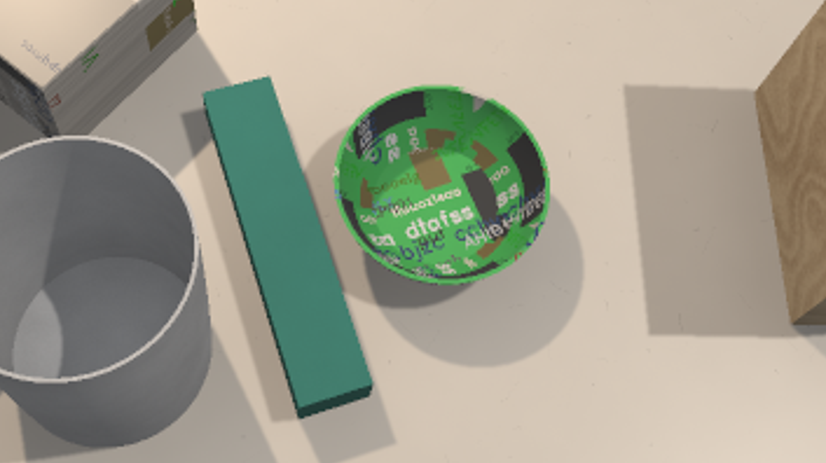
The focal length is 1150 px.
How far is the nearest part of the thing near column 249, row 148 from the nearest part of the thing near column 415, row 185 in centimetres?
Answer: 1.1
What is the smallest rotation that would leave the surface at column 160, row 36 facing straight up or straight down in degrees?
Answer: 90
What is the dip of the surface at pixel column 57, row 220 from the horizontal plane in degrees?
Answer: 89
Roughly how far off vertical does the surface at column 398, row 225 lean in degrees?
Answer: 90
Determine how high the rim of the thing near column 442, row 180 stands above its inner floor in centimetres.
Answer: 2.7
